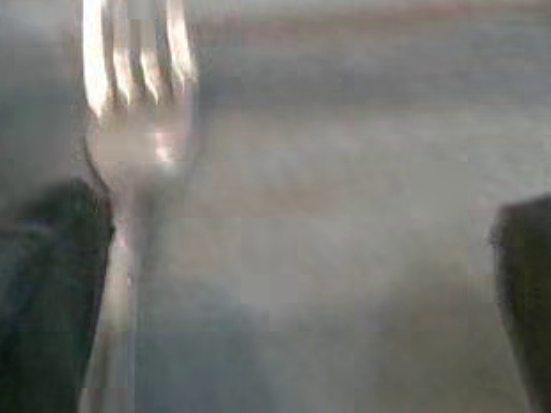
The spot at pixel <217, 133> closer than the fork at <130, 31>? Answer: yes
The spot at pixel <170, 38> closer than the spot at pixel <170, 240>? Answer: no
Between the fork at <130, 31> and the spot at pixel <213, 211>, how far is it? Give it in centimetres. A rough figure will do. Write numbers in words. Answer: five centimetres
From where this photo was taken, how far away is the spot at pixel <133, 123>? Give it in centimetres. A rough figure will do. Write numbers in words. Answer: thirteen centimetres
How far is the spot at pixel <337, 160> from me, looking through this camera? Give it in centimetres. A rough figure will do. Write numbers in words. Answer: twelve centimetres
